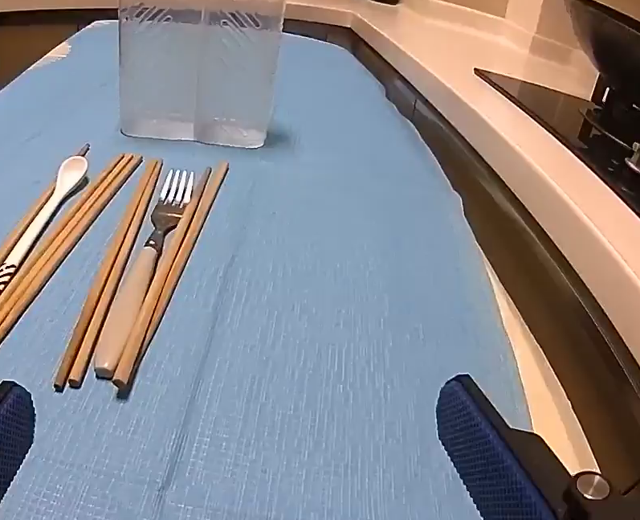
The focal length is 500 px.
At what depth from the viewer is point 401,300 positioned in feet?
1.038

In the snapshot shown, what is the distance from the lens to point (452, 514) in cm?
20.2

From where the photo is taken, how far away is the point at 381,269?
340 millimetres

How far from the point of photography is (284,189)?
0.399 m

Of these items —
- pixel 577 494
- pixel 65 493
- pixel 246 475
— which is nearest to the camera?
pixel 577 494

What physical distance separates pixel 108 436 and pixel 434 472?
15.4cm

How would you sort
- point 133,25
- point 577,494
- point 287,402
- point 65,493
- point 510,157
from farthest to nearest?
point 510,157
point 133,25
point 287,402
point 65,493
point 577,494

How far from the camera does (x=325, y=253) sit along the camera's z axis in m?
0.342

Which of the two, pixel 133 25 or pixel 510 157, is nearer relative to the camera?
pixel 133 25

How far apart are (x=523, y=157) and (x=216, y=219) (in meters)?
0.287

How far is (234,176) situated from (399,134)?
23.7 cm

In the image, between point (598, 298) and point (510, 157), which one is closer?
point (598, 298)

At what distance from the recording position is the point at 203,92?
0.423m

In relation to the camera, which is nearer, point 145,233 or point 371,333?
point 371,333

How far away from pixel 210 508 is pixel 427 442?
4.38 inches

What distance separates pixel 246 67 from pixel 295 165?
0.326 ft

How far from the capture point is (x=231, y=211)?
0.361m

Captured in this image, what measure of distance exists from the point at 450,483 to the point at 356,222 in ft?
0.713

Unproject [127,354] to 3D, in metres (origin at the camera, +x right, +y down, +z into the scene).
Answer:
(-0.094, 0.047, 0.228)

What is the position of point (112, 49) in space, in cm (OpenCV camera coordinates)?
(-30.8, -32.5, 65.6)

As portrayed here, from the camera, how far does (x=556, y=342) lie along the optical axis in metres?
0.356

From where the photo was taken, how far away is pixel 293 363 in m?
0.258

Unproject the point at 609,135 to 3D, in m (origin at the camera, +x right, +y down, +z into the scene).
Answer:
(0.398, -0.160, 0.569)
